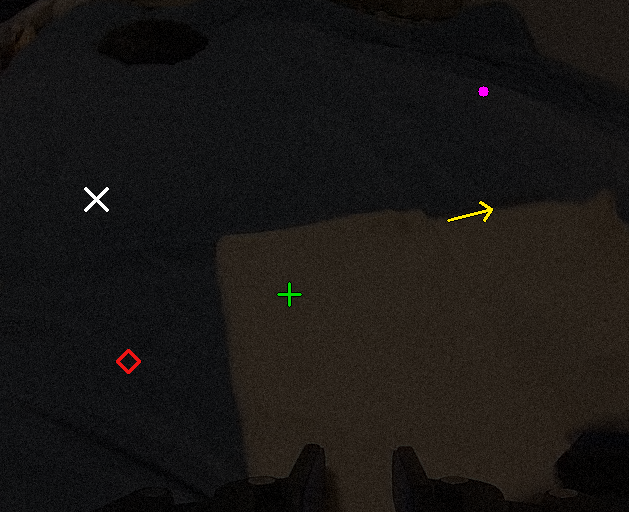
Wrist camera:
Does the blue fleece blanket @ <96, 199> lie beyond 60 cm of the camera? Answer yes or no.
No
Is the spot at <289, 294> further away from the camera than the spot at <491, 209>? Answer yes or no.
No
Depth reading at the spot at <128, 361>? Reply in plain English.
The camera is 22.0 cm from the spot at <128, 361>.
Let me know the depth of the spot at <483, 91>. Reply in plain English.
Close to 60.9 cm.
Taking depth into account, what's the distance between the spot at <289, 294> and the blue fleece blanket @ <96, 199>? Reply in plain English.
Approximately 21.8 cm.
